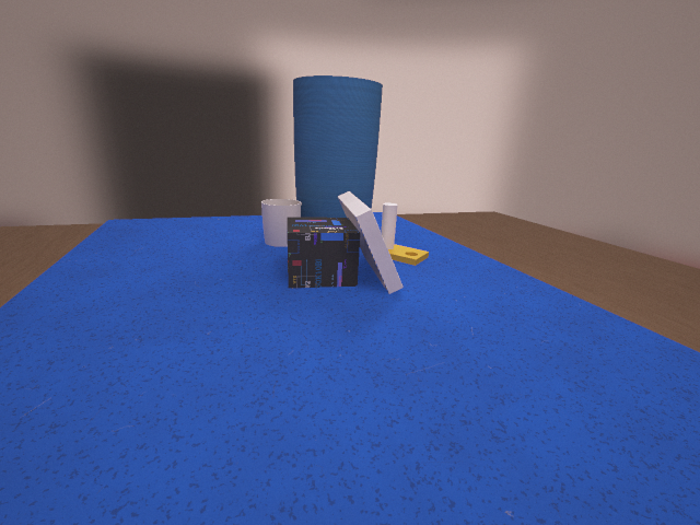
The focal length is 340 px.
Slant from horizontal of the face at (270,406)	0°
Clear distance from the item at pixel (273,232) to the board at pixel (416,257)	11 centimetres
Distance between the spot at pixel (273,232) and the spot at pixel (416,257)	21 centimetres
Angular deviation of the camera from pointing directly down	70°
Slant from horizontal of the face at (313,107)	90°
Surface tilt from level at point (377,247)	89°
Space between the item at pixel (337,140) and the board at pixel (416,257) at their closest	5 centimetres
